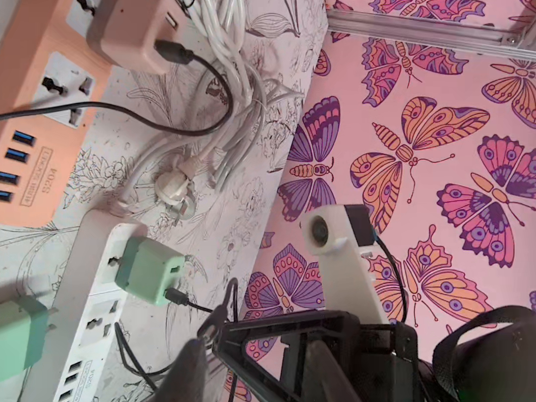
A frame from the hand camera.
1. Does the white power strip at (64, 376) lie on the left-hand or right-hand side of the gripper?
Left.
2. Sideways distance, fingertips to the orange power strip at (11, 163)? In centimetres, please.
13.4 cm left.
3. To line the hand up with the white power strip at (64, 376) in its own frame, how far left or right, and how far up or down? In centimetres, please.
14.9 cm left / 16.0 cm down.
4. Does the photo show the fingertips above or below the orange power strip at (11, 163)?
Below.
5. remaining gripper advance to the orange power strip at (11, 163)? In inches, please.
~4.0 in.
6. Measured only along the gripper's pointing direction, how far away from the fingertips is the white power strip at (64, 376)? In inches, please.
~3.9 in.
